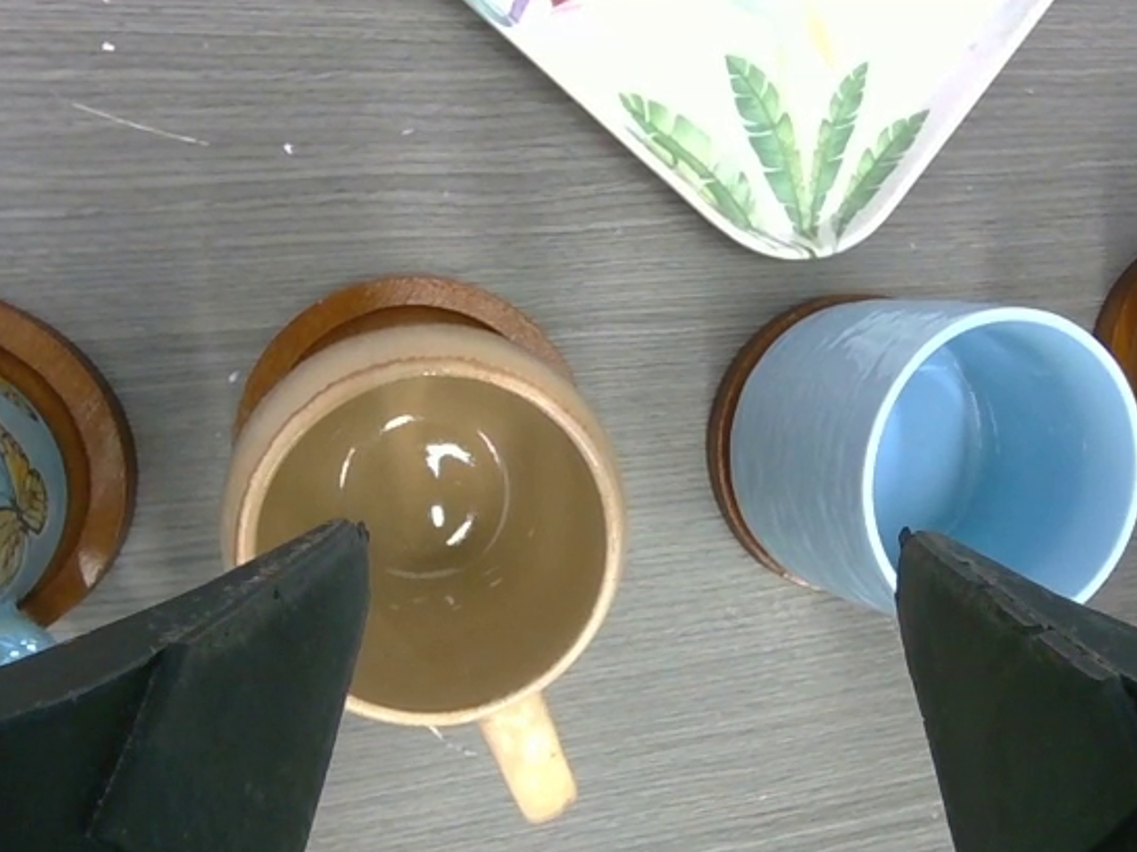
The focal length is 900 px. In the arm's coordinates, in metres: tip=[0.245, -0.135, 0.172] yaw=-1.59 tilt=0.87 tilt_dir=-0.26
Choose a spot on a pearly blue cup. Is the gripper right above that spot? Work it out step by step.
Pearly blue cup: pixel (934, 413)
Spot straight below the gripper: (532, 490)
Offset right in the image ≈ 0.153 m
Offset up in the image ≈ 0.021 m
Image right, in the arm's axes = (cos(yaw), sin(yaw)) = (cos(-1.59), sin(-1.59)) = (-0.019, -1.000)
Image up, in the arm's axes = (-sin(yaw), cos(yaw)) = (1.000, -0.019)
Move = offset right · image right + offset up · image up = 0.153 · (-0.019, -1.000) + 0.021 · (1.000, -0.019) = (0.018, -0.153) m
New position = tip + move = (0.245, -0.135) + (0.018, -0.153) = (0.263, -0.288) m
Distance to move = √(0.018² + (-0.153)²) = 0.154 m
Lined up (within 0.02 m)? 0.154 ≥ 0.02, so no
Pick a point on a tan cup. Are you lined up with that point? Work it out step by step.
Tan cup: pixel (422, 432)
Spot straight below the gripper: (532, 490)
Offset right in the image ≈ -0.029 m
Offset up in the image ≈ 0.014 m
Image right, in the arm's axes = (cos(yaw), sin(yaw)) = (cos(-1.59), sin(-1.59)) = (-0.019, -1.000)
Image up, in the arm's axes = (-sin(yaw), cos(yaw)) = (1.000, -0.019)
Move = offset right · image right + offset up · image up = -0.029 · (-0.019, -1.000) + 0.014 · (1.000, -0.019) = (0.015, 0.029) m
New position = tip + move = (0.245, -0.135) + (0.015, 0.029) = (0.260, -0.106) m
Distance to move = √(0.015² + 0.029²) = 0.033 m
Lined up (within 0.02 m)? 0.033 ≥ 0.02, so no
